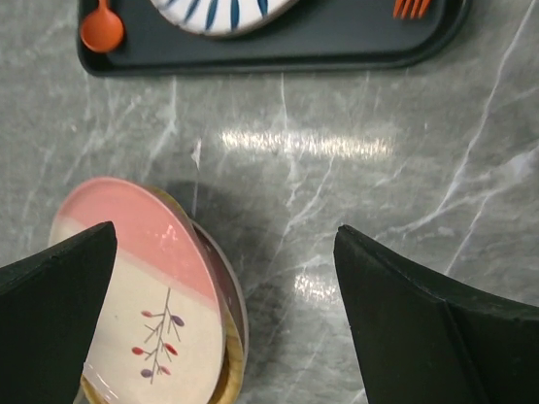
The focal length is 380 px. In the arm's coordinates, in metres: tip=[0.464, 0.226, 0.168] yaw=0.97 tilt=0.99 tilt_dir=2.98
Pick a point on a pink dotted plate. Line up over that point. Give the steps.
Pink dotted plate: pixel (155, 356)
Going straight down, the gripper lands at: (343, 208)
Gap right in the image ≈ -0.135 m
Gap up in the image ≈ -0.123 m
Image right, in the arm's axes = (cos(yaw), sin(yaw)) = (cos(0.97), sin(0.97)) = (0.565, 0.825)
Image up, in the arm's axes = (-sin(yaw), cos(yaw)) = (-0.825, 0.565)
Move = gap right × image right + gap up × image up = -0.135 × (0.565, 0.825) + (-0.123) × (-0.825, 0.565) = (0.025, -0.181) m
New position = tip + move = (0.464, 0.226) + (0.025, -0.181) = (0.489, 0.045) m
Distance to move = √(0.025² + (-0.181)²) = 0.183 m
Already lined up (within 0.02 m)? 0.183 ≥ 0.02, so no
